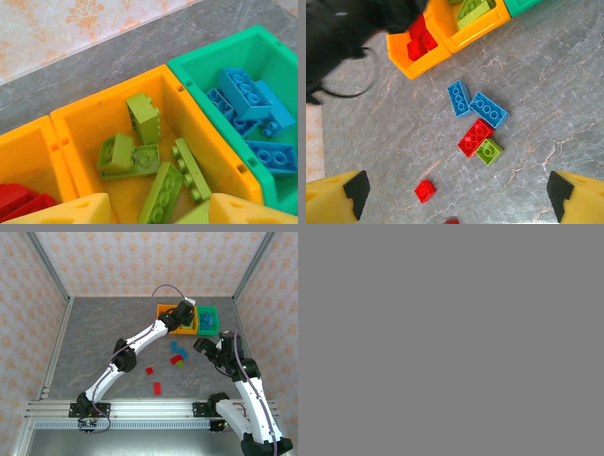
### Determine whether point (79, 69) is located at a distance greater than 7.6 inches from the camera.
yes

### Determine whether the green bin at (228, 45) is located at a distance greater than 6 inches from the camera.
yes

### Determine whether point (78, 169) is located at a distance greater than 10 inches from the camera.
no

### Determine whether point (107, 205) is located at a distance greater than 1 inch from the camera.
yes

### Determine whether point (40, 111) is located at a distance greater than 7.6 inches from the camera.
yes

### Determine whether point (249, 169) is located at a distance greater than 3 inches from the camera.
yes

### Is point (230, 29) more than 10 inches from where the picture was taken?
yes

